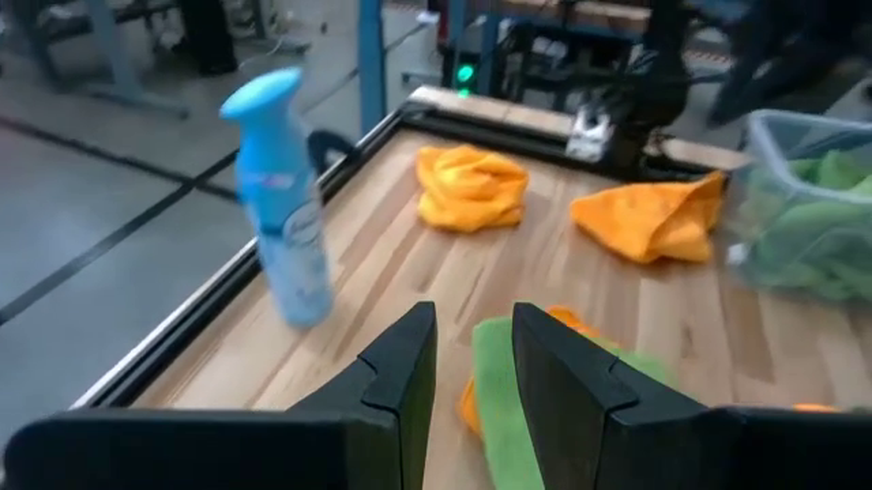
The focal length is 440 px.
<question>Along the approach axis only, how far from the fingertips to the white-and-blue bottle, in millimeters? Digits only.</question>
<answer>239</answer>
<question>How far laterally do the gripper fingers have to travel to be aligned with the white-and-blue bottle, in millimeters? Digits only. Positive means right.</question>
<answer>-132</answer>
